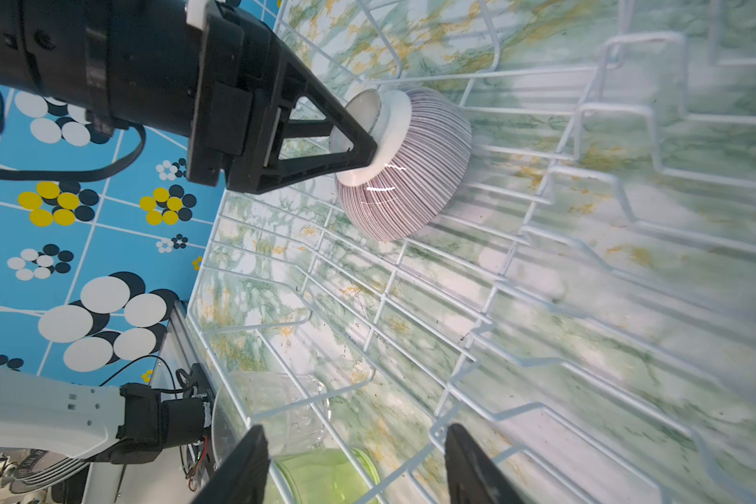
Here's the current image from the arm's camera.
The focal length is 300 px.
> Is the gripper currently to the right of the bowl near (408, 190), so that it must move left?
no
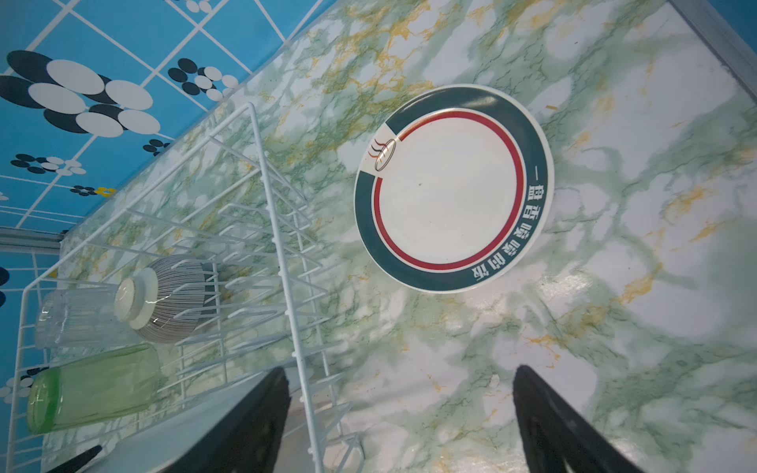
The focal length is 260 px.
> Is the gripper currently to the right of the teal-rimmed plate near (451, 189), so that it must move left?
no
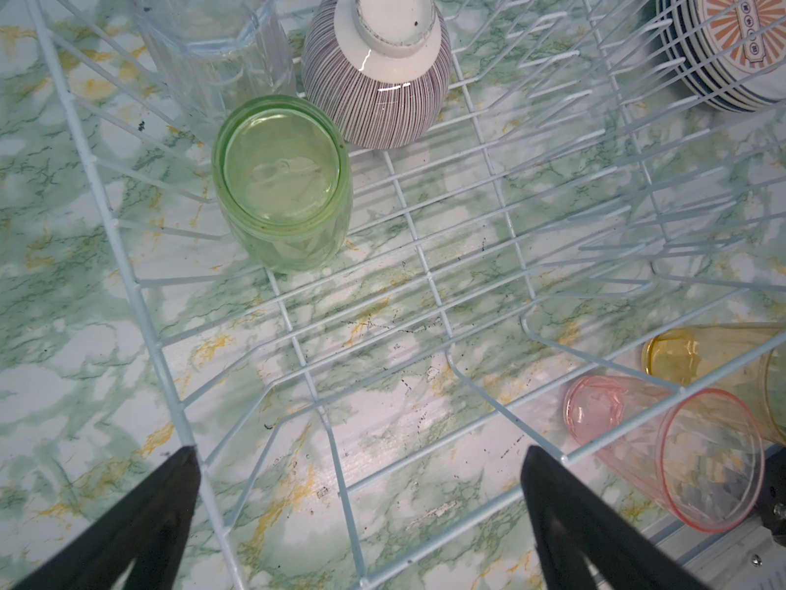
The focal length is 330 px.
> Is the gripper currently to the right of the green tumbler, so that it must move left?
yes
